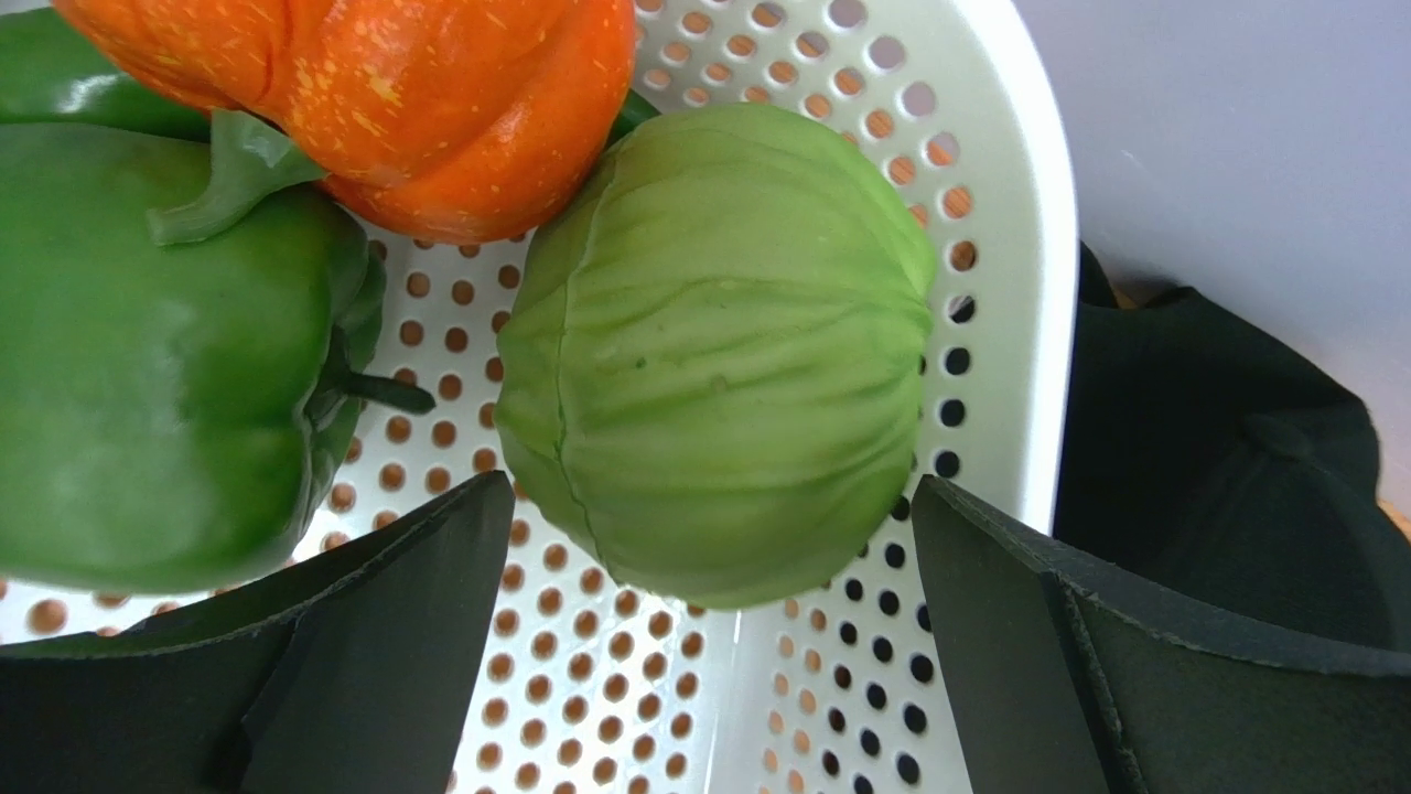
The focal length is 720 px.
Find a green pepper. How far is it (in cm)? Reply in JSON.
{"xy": [189, 349], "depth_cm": 10.1}
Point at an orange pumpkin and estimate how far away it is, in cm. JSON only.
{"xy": [448, 97], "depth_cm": 8.7}
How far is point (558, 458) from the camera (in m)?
0.12
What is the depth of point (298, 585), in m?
0.09
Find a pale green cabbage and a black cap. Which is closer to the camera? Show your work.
Pale green cabbage: at (712, 338), depth ≈ 10.8 cm
Black cap: at (1221, 455), depth ≈ 18.4 cm
Depths: 10.8 < 18.4
Answer: pale green cabbage
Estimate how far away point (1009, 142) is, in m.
0.14
